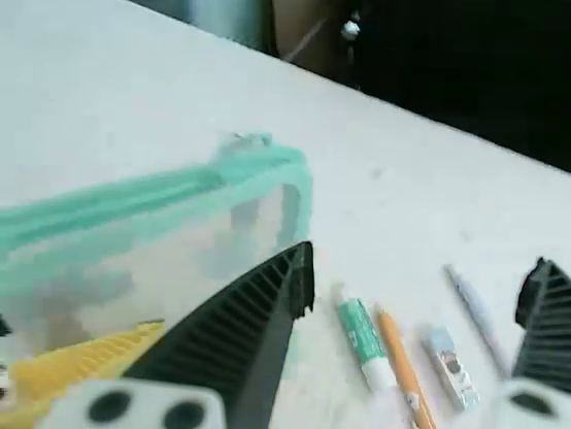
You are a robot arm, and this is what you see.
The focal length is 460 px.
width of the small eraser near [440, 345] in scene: 1.9 cm
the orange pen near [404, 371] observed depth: 33.9 cm
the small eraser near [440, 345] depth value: 35.2 cm
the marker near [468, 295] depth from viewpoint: 39.2 cm
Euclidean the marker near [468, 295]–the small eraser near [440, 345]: 5.9 cm
